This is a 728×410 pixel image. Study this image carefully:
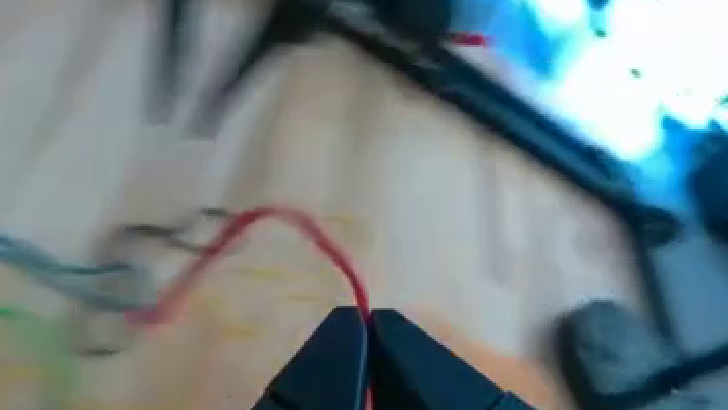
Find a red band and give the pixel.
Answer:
(325,243)

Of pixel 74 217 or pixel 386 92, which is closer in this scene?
pixel 74 217

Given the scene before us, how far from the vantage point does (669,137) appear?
371.3 centimetres

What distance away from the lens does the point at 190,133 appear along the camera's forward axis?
0.43m

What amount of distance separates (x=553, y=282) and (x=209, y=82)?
13.22 inches

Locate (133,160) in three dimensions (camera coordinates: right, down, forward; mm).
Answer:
(-137, -27, 386)

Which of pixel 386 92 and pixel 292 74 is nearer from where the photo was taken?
pixel 292 74

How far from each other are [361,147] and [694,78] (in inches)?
144.86

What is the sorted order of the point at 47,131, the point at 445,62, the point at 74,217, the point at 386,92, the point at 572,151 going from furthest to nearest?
1. the point at 572,151
2. the point at 445,62
3. the point at 386,92
4. the point at 47,131
5. the point at 74,217

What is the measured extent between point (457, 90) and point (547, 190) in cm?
13.6

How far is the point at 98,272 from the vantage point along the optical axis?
0.33 m

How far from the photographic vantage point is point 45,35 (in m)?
0.40

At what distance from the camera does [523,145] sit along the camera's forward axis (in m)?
0.70

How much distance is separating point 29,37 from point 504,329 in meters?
0.38

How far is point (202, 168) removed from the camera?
1.364ft

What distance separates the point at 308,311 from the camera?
1.307ft

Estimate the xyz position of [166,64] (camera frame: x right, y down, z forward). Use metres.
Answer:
(-0.084, -0.059, 0.278)

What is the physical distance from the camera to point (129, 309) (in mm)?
326
